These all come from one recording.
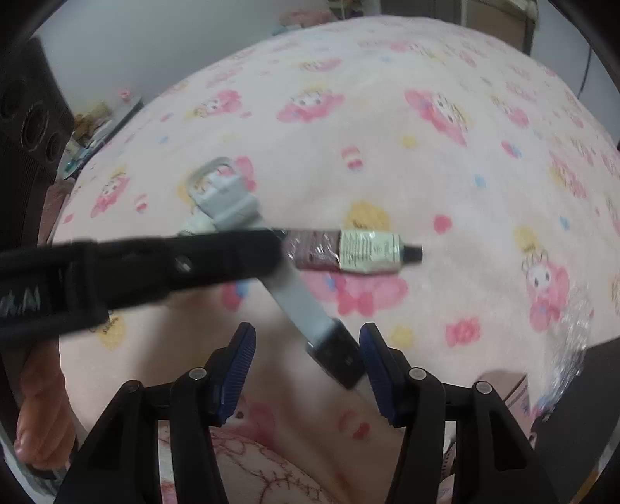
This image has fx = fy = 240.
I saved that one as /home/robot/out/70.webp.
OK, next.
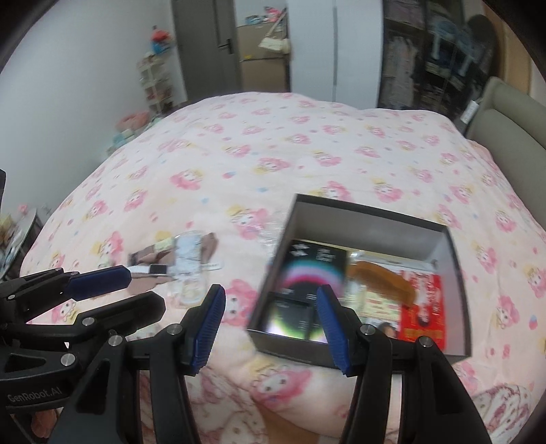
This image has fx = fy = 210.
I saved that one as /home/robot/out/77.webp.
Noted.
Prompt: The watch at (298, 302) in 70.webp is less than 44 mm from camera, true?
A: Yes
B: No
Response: B

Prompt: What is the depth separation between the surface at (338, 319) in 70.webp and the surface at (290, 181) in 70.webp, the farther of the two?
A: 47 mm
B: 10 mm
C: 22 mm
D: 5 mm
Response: A

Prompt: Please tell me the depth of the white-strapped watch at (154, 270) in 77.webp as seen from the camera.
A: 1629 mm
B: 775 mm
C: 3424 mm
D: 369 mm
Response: D

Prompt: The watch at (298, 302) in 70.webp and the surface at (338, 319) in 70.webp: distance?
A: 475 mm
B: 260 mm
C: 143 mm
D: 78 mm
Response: D

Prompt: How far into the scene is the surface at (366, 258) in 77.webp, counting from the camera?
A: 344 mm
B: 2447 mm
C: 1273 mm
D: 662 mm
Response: A

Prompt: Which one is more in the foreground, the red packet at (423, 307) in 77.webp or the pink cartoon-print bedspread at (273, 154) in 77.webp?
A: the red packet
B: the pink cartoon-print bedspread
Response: A

